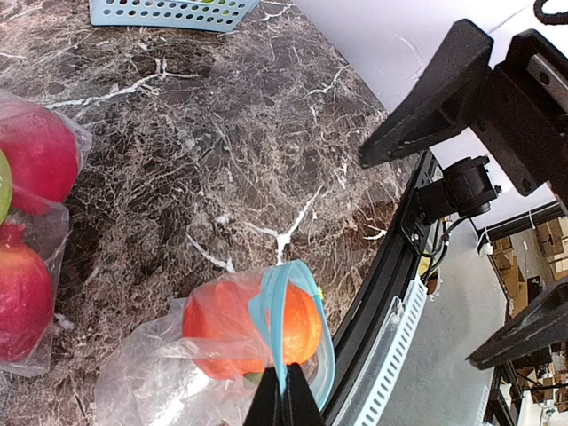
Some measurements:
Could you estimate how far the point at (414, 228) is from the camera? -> 44.5 centimetres
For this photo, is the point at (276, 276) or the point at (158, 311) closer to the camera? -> the point at (276, 276)
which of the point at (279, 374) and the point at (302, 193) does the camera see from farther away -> the point at (302, 193)
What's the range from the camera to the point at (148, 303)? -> 21.1 centimetres
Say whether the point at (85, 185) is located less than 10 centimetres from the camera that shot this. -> no
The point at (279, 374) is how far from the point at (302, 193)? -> 27.3 centimetres
